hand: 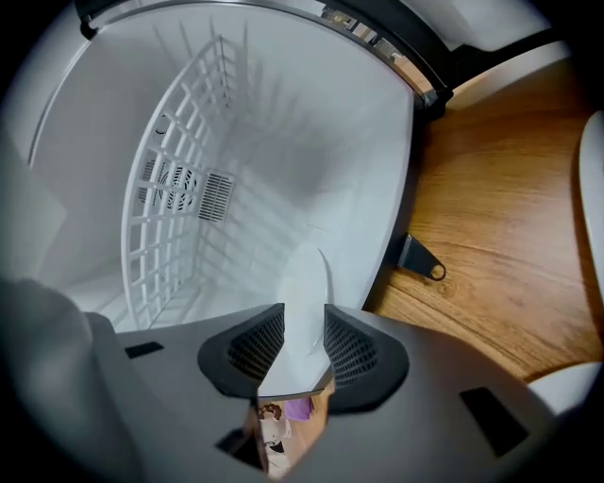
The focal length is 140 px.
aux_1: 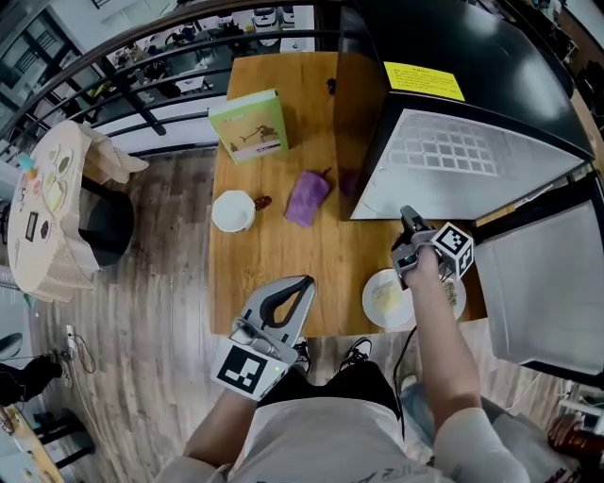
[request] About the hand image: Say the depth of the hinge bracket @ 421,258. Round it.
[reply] 10 cm
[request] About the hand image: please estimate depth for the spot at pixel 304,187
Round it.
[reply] 28 cm
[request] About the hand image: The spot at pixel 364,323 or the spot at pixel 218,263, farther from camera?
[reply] the spot at pixel 218,263
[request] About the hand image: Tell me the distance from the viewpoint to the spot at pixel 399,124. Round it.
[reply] 10 cm
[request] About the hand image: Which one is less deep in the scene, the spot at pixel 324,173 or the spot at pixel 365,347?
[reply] the spot at pixel 365,347
